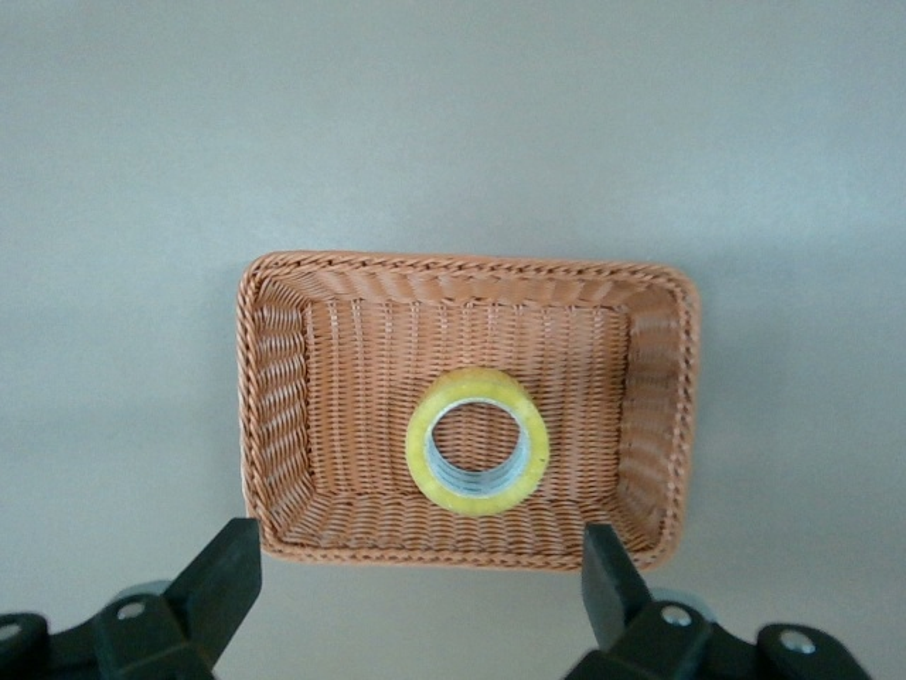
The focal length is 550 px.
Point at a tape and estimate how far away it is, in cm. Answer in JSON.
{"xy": [489, 492], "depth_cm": 43.9}
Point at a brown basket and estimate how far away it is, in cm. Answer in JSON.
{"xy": [347, 333], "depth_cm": 46.5}
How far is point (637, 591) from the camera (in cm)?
11.7
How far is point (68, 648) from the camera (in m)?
0.10
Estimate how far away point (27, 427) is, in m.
0.48
